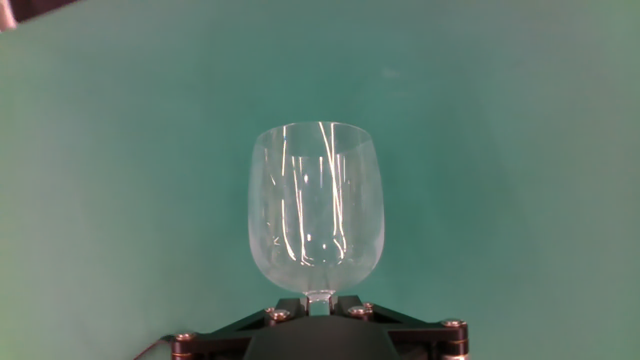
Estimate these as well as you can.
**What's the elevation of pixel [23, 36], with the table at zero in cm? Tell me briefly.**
It's 0.0 centimeters up.

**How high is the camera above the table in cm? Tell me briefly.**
It's 36.7 centimeters up.

